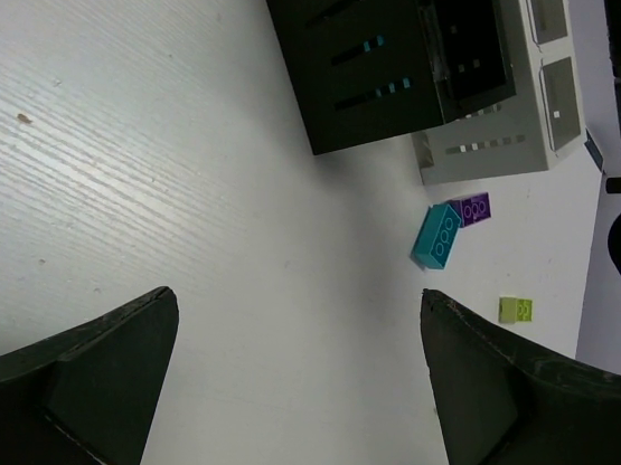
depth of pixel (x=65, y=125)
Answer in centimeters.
25.8 cm.
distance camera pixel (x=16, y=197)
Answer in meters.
0.241 m.
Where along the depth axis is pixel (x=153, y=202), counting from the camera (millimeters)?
290 mm.
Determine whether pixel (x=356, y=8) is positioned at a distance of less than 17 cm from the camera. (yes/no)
No.
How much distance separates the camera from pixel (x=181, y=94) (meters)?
0.304 m.
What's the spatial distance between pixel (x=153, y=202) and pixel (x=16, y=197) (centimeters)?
7.6 cm.
